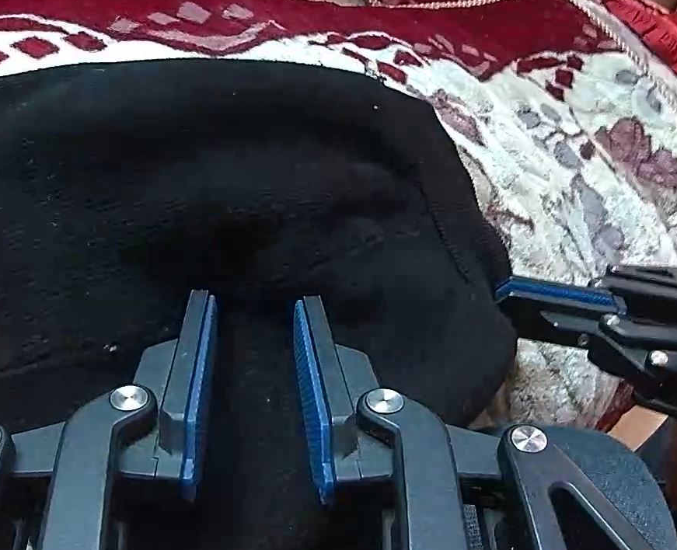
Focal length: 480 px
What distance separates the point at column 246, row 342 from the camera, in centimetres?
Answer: 12.6
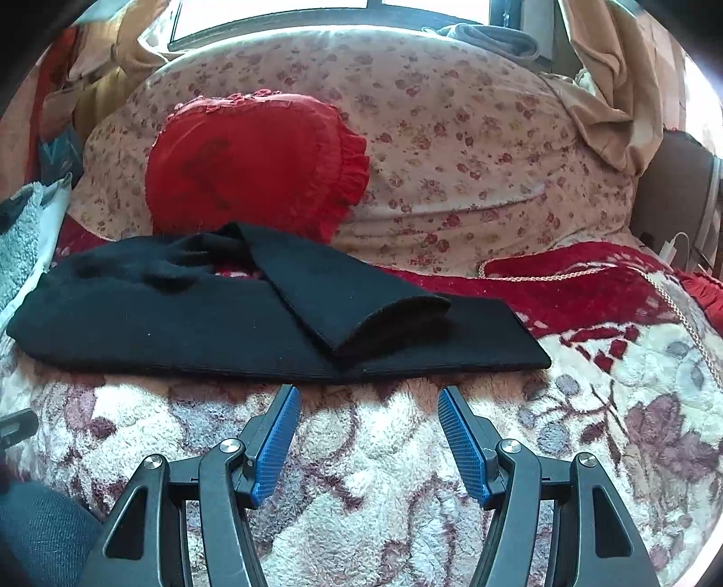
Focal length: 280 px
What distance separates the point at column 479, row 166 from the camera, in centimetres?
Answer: 45.3
